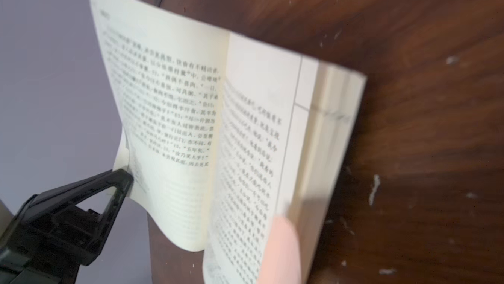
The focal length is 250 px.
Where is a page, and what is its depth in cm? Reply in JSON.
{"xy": [163, 52], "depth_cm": 16.3}
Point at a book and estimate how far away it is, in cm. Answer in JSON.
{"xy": [238, 113], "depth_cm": 15.7}
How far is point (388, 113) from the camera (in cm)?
10.2
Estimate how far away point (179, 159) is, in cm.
20.0
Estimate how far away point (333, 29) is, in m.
0.123
